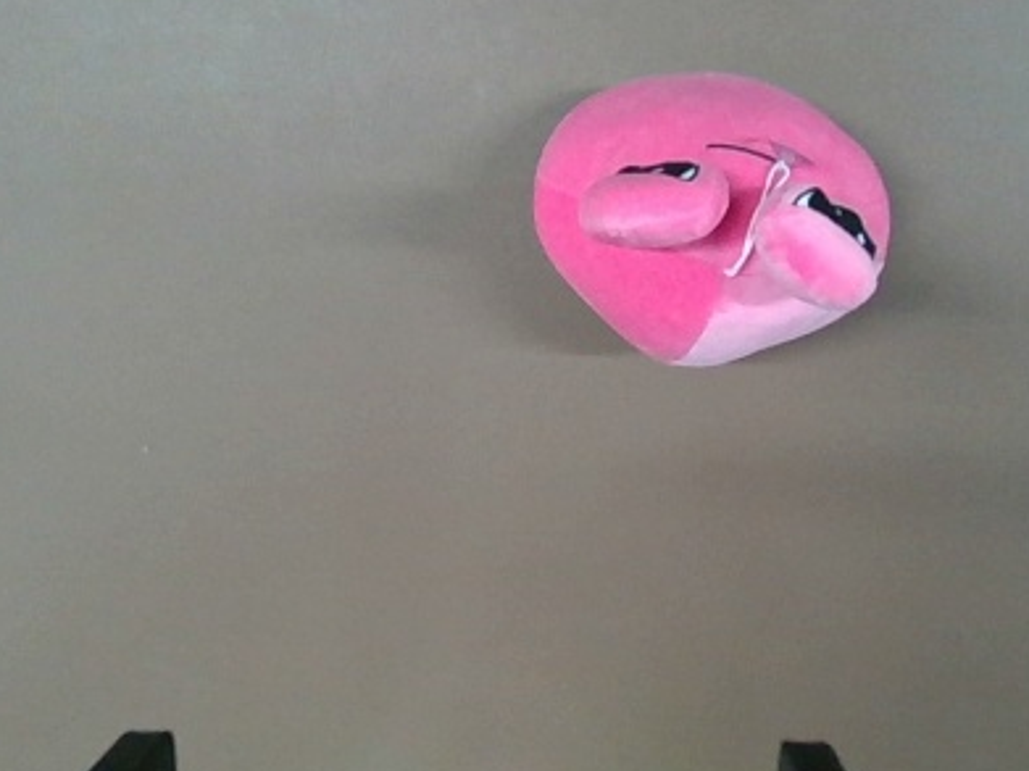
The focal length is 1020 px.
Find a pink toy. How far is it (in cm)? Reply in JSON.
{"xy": [711, 211], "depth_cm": 41.6}
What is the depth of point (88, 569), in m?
0.701
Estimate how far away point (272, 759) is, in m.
0.728
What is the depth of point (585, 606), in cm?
67.8
